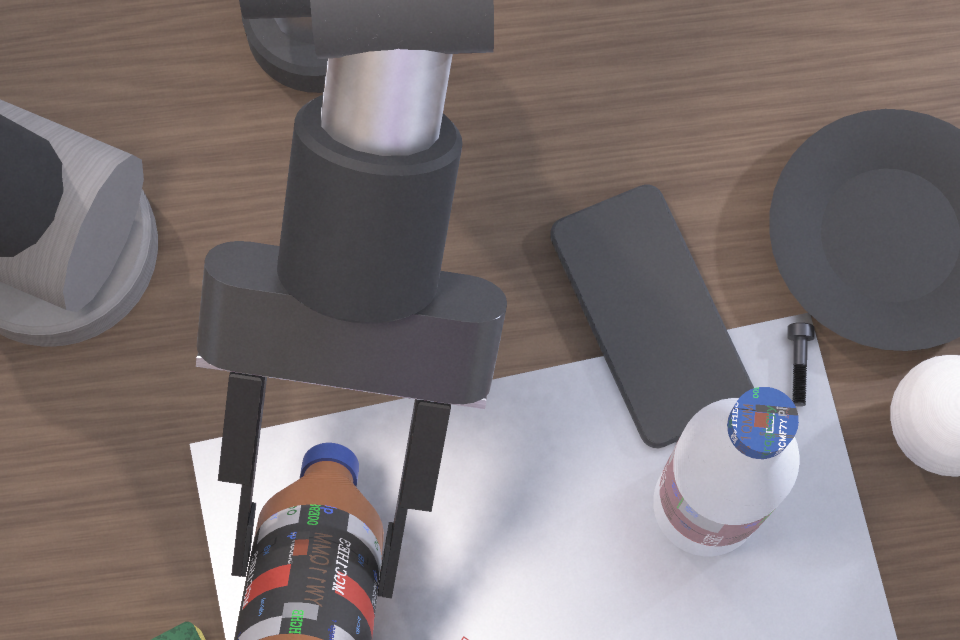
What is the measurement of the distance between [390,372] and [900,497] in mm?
371

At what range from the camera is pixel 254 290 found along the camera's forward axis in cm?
87.3

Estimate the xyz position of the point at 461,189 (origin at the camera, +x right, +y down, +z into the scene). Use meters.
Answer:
(-0.011, -0.076, 1.177)

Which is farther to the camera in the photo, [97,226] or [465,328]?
[97,226]

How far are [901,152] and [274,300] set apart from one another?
0.454 meters

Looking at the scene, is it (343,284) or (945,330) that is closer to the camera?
(343,284)

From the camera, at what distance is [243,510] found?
954 millimetres

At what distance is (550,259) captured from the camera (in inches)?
45.92

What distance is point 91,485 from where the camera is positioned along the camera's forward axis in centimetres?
113.2

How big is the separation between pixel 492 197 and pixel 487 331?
0.301 m

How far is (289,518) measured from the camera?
3.211ft

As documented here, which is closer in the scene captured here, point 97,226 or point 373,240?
point 373,240

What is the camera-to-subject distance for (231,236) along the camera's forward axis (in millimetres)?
1169

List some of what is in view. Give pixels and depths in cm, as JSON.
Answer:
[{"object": "bottle", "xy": [728, 472], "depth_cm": 95.8}, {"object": "phone", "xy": [649, 311], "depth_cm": 114.9}]

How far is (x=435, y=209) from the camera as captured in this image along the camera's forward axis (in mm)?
845

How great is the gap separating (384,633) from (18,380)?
0.253m

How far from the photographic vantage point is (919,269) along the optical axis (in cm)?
116.0

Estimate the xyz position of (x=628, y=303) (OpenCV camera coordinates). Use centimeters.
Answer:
(8.4, -0.9, 115.0)
